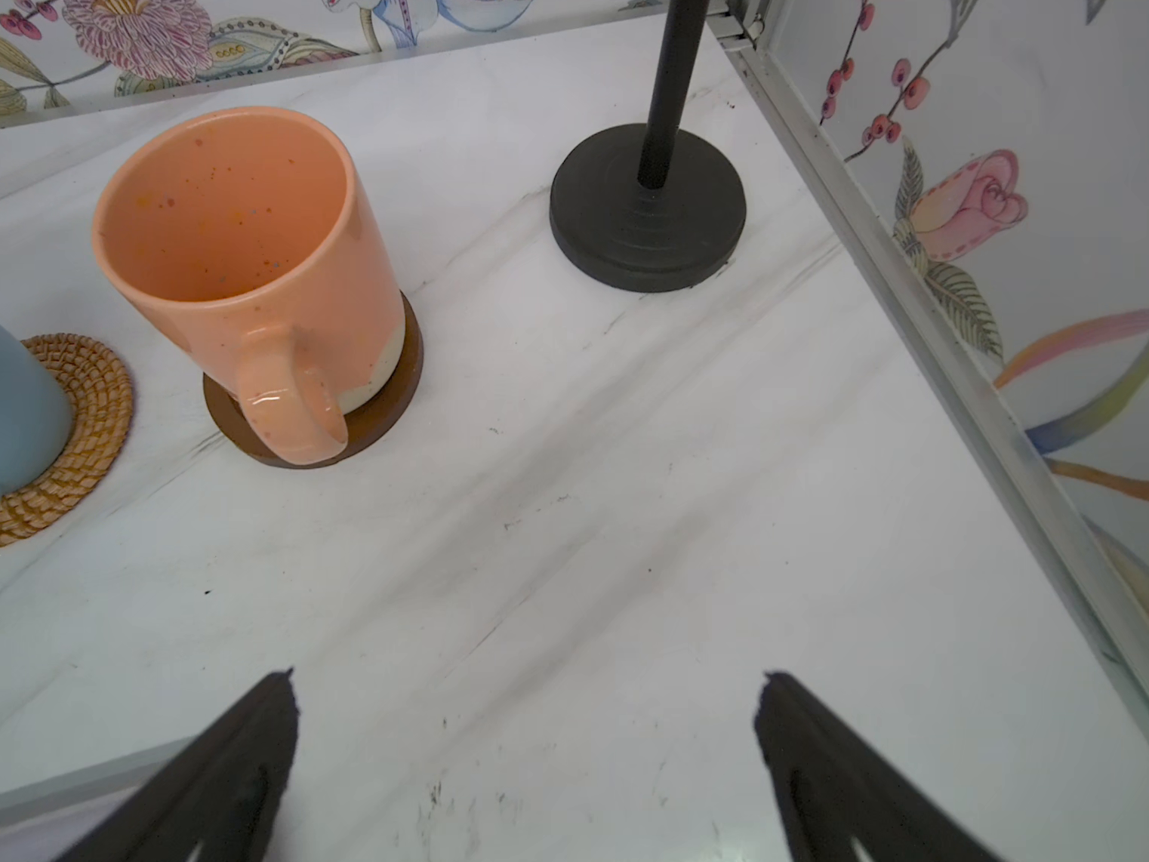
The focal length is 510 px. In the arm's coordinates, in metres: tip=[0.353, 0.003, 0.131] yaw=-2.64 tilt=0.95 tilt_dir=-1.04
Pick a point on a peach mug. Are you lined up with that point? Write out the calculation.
Peach mug: pixel (233, 236)
Where the gripper would land if lowered vertically: (536, 713)
Error right in the picture: about -0.132 m
Error up in the picture: about 0.171 m
Picture right, in the arm's axes = (cos(yaw), sin(yaw)) = (cos(-2.64), sin(-2.64)) = (-0.877, -0.481)
Picture up, in the arm's axes = (-sin(yaw), cos(yaw)) = (0.481, -0.877)
Move = error right * picture right + error up * picture up = -0.132 * (-0.877, -0.481) + 0.171 * (0.481, -0.877) = (0.198, -0.086) m
New position = tip + move = (0.353, 0.003) + (0.198, -0.086) = (0.551, -0.083) m
Distance to move = sqrt(0.198^2 + (-0.086)^2) = 0.216 m
Lined up (within 0.02 m)? 0.216 >= 0.02, so no
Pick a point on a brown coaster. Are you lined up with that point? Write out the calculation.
Brown coaster: pixel (87, 368)
Where the gripper would land if lowered vertically: (536, 713)
Error right in the picture: about -0.232 m
Error up in the picture: about 0.142 m
Picture right, in the arm's axes = (cos(yaw), sin(yaw)) = (cos(-2.64), sin(-2.64)) = (-0.877, -0.481)
Picture up, in the arm's axes = (-sin(yaw), cos(yaw)) = (0.481, -0.877)
Move = error right * picture right + error up * picture up = -0.232 * (-0.877, -0.481) + 0.142 * (0.481, -0.877) = (0.272, -0.013) m
New position = tip + move = (0.353, 0.003) + (0.272, -0.013) = (0.625, -0.010) m
Distance to move = sqrt(0.272^2 + (-0.013)^2) = 0.272 m
Lined up (within 0.02 m)? 0.272 >= 0.02, so no
